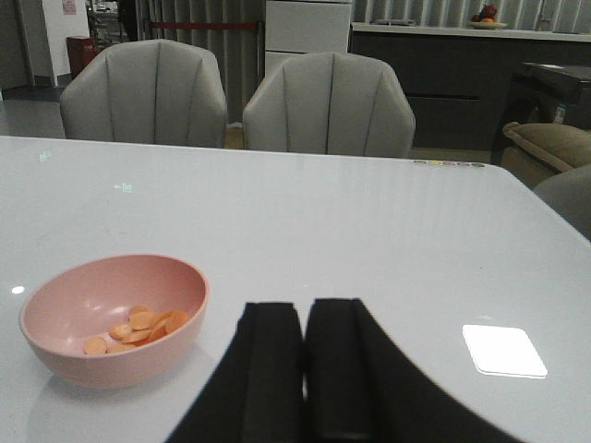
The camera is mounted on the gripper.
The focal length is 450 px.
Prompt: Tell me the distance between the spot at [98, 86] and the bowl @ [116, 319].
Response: ~43.9 in

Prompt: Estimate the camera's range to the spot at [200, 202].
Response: Looks like 26.3 in.

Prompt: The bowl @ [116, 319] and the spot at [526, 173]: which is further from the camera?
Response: The spot at [526, 173], by depth.

